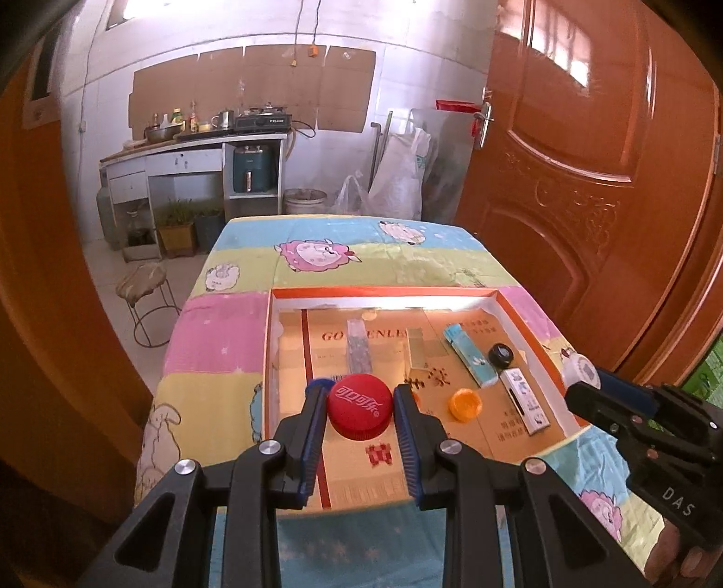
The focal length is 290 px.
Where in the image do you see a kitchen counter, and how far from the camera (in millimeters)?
[193,144], 1157 millimeters

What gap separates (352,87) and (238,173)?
979 millimetres

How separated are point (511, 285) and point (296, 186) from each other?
178.0 cm

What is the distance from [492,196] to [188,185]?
1.782 meters

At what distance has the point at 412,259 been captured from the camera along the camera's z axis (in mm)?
466

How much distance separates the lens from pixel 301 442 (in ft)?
0.253

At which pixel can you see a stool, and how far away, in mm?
(141,281), 918 mm

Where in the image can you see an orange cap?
(465, 404)

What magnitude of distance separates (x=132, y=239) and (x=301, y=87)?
5.010 feet

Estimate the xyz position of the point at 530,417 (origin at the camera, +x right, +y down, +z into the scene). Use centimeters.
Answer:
(16.6, 11.7, 22.3)

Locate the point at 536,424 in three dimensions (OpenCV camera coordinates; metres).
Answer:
(0.171, 0.123, 0.216)

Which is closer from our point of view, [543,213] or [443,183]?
[543,213]

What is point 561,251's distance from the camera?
1.968ft

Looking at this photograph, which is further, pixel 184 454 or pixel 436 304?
pixel 436 304

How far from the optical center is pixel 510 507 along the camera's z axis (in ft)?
0.184

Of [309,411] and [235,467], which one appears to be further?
[309,411]

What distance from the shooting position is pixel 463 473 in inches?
2.44

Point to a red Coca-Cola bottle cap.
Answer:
(361, 406)

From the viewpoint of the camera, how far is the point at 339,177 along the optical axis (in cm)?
192.9

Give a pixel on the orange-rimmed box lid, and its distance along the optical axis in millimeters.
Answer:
(387, 292), 334 millimeters

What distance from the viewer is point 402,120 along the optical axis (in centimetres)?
179.7

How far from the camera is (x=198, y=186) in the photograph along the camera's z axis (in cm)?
157.5

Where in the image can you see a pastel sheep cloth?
(374, 255)
